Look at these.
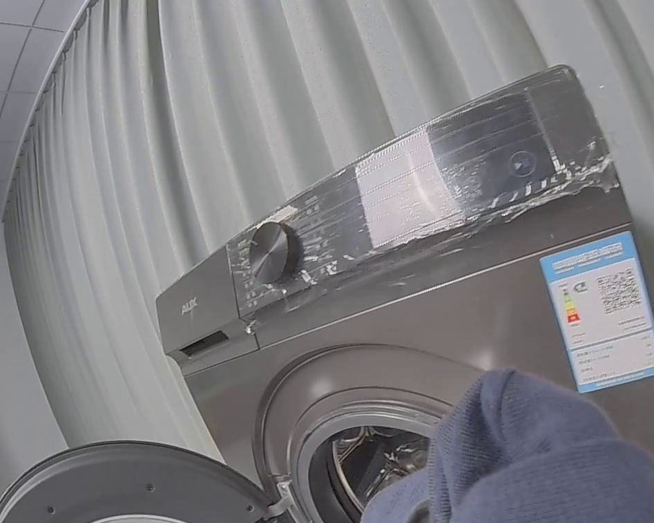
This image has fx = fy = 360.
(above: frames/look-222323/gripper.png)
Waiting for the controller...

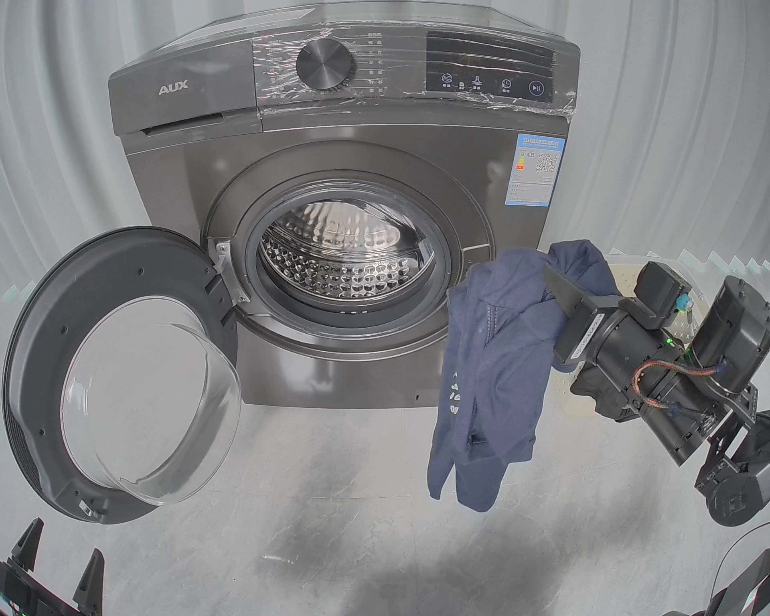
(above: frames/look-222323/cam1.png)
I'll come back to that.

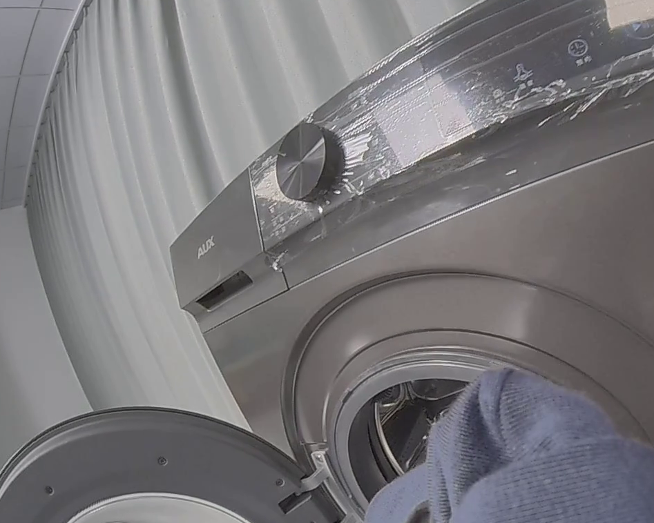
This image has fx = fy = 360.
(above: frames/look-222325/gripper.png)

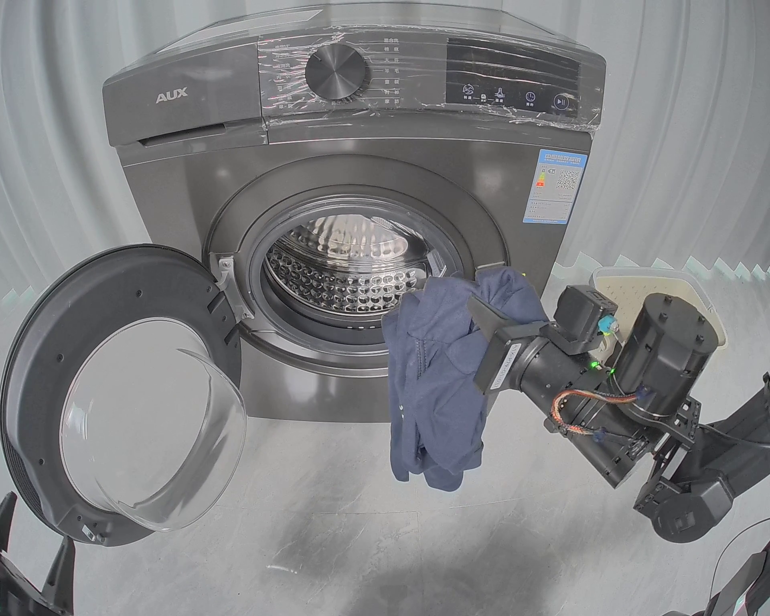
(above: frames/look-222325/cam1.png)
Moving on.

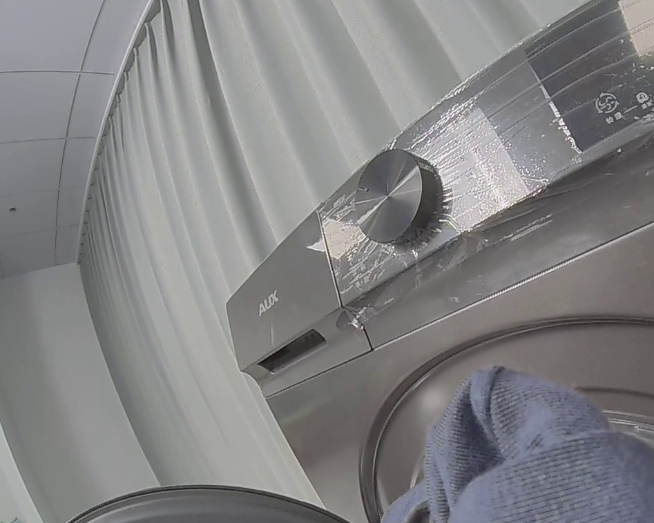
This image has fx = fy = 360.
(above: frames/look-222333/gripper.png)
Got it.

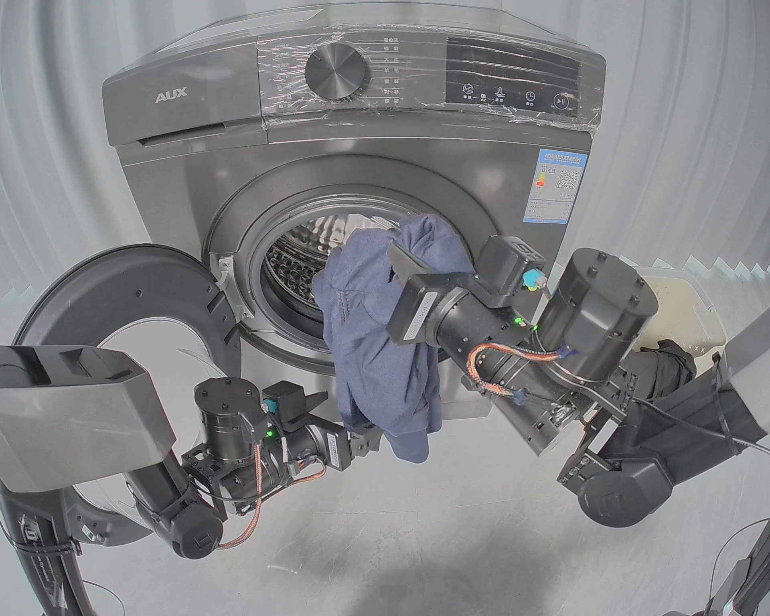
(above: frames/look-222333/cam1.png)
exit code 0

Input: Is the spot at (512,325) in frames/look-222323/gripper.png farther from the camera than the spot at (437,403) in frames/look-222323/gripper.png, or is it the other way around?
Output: the spot at (437,403) in frames/look-222323/gripper.png
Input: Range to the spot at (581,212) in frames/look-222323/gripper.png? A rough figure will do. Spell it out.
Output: twenty centimetres
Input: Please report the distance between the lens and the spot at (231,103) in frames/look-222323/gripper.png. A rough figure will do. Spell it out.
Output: one hundred seventeen centimetres
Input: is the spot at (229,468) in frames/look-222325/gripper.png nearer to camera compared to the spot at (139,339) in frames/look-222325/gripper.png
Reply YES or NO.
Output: YES
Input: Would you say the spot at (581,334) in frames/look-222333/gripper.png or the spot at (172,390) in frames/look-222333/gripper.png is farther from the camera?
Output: the spot at (172,390) in frames/look-222333/gripper.png
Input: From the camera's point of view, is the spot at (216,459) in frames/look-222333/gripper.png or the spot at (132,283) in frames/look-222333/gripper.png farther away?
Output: the spot at (132,283) in frames/look-222333/gripper.png
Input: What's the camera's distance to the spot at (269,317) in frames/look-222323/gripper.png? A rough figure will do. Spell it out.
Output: thirty-nine centimetres
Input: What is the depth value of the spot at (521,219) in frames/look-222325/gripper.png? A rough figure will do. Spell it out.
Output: nineteen centimetres
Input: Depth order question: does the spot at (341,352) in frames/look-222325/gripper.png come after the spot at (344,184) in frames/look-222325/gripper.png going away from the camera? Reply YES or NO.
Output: YES
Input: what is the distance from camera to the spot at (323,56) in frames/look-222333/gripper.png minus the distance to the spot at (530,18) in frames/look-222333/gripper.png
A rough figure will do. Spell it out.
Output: thirty-six centimetres
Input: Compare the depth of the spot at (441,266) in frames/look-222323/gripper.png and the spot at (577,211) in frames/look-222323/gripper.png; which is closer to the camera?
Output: the spot at (577,211) in frames/look-222323/gripper.png
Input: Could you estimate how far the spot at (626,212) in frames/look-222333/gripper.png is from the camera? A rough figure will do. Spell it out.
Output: thirteen centimetres
